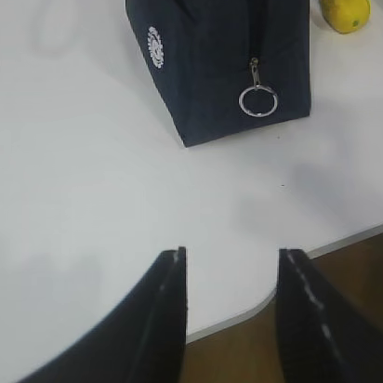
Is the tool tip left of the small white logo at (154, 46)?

no

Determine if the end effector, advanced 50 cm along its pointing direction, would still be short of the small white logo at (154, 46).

no

